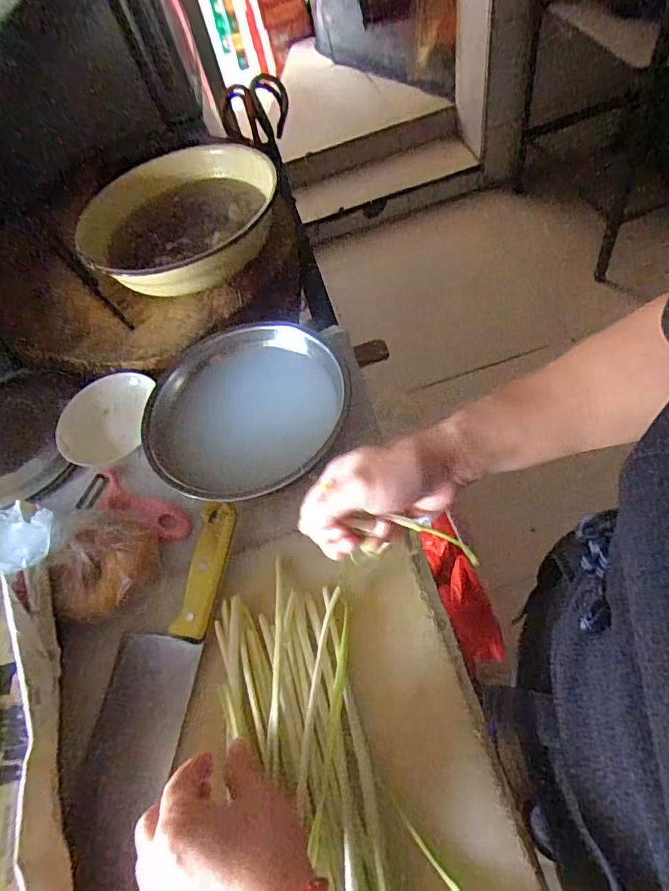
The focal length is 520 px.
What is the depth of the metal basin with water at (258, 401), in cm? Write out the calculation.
Opposite edges: (144, 412), (346, 412)
Real size ≈ 19.1 cm
Apparent size = 346 - 144 = 202 px
Depth = focal length * real size / apparent size = 520 * 19.1 / 202 = 49.2 cm
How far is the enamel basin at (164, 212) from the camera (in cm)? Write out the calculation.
Opposite edges: (76, 250), (277, 173)
Real size ≈ 25.3 cm
Apparent size = sqrt((277 - 76)^2 + (250 - 173)^2) = 215 px
Depth = focal length * real size / apparent size = 520 * 25.3 / 215 = 61.2 cm
